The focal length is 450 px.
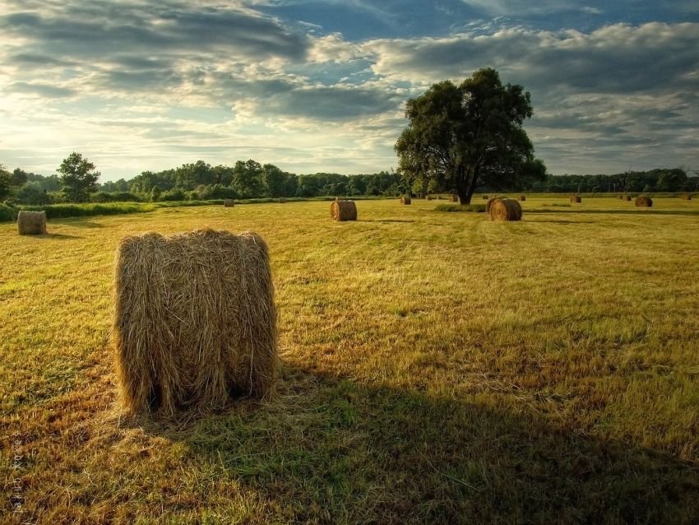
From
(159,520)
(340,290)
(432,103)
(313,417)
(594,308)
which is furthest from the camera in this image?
(432,103)

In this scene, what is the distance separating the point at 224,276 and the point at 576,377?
4.44 metres

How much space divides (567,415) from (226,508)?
11.4 ft

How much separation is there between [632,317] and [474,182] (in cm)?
3110

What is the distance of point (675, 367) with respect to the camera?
5891 mm

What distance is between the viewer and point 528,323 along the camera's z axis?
754 cm

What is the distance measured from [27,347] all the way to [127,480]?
165 inches

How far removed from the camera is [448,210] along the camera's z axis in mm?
37469

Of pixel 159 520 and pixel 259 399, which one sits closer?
pixel 159 520

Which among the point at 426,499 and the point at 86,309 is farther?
the point at 86,309

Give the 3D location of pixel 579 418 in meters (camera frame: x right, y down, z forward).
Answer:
(2.36, 1.60, 4.65)

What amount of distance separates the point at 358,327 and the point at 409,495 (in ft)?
13.2

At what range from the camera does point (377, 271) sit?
1223 centimetres

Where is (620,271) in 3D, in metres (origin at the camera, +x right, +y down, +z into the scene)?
(7.11, 0.23, 11.88)

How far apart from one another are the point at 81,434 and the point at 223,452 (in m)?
1.54

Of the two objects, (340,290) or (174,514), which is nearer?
(174,514)

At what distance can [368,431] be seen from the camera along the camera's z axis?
443cm

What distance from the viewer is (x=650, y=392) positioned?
5.18 metres

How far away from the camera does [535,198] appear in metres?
67.8

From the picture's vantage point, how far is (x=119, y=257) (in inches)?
197

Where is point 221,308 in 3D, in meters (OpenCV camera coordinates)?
(-1.41, 0.51, 5.01)

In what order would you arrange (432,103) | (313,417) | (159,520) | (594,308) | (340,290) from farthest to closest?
(432,103) → (340,290) → (594,308) → (313,417) → (159,520)

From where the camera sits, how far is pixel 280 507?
3.43 m
